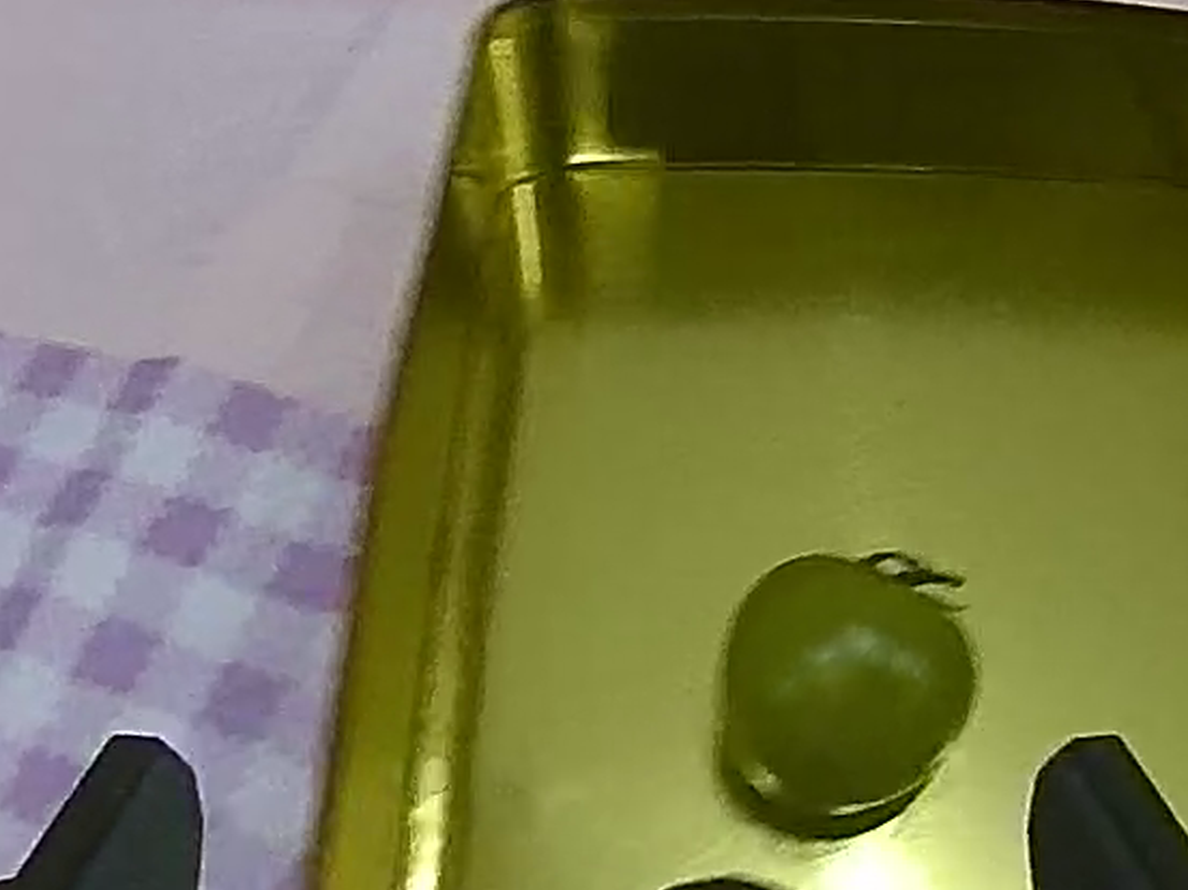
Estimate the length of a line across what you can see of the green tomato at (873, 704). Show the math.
True size ~ 3.6 cm
Endpoints: (718, 681), (969, 719)
Size in pixels = sqrt((969 - 718)**2 + (719 - 681)**2) = 254 px
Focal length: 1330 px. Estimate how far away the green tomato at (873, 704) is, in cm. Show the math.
Depth = focal length * true size / size in pixels = 1330 * 3.6 / 254 = 18.9 cm
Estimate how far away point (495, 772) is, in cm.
20.2
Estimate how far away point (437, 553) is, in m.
0.208
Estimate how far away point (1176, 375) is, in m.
0.239
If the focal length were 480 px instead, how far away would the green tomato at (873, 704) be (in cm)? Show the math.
Depth = focal length * true size / size in pixels = 480 * 3.6 / 254 = 6.8 cm
